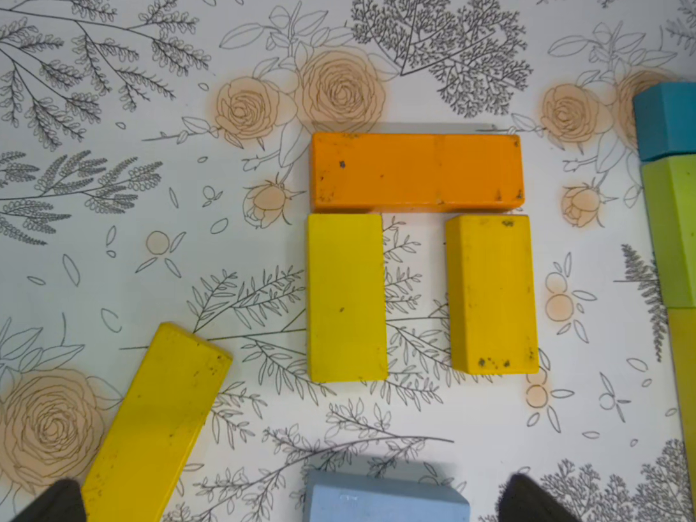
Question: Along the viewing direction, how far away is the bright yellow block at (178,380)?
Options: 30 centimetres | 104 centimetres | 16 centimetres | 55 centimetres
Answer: 16 centimetres

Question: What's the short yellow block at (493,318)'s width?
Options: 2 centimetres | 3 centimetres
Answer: 3 centimetres

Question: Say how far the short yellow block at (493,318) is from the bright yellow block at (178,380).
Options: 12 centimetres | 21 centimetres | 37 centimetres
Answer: 12 centimetres

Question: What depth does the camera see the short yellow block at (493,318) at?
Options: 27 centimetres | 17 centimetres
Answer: 17 centimetres

